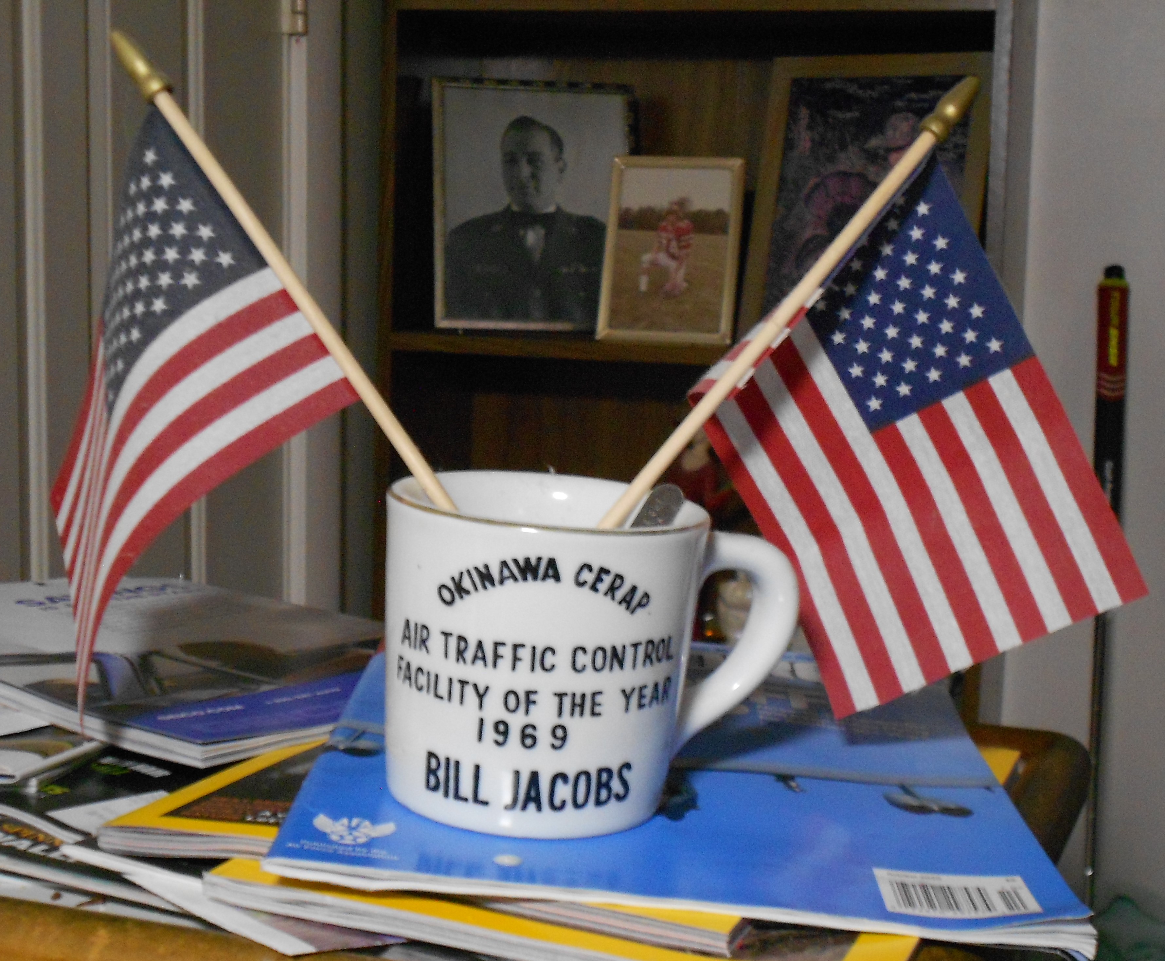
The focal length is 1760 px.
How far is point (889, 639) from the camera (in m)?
0.567
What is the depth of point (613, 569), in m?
0.451
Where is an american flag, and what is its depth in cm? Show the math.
Location: (177, 372)
Edge pixels: (79, 707), (214, 190)
Size in pixels = √((214 - 79)² + (707 - 190)²) = 534 px
Real size ≈ 16.8 cm
Distance = focal length × real size / size in pixels = 1760 × 16.8 / 534 = 55.4 cm
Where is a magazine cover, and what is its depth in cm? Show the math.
Location: (712, 850)
Edge pixels: (287, 821), (1061, 879)
Size in pixels = √((1061 - 287)² + (879 - 821)²) = 776 px
Real size ≈ 19.9 cm
Distance = focal length × real size / size in pixels = 1760 × 19.9 / 776 = 45.1 cm
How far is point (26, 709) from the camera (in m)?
0.559
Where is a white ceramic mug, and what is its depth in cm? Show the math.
Location: (556, 652)
Edge pixels: (388, 712), (790, 565)
Size in pixels = √((790 - 388)² + (712 - 565)²) = 428 px
Real size ≈ 11.2 cm
Distance = focal length × real size / size in pixels = 1760 × 11.2 / 428 = 46.1 cm
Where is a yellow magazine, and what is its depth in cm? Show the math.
Location: (217, 811)
Edge pixels: (107, 850), (322, 746)
Size in pixels = √((322 - 107)² + (850 - 746)²) = 239 px
Real size ≈ 6.3 cm
Distance = focal length × real size / size in pixels = 1760 × 6.3 / 239 = 46.4 cm
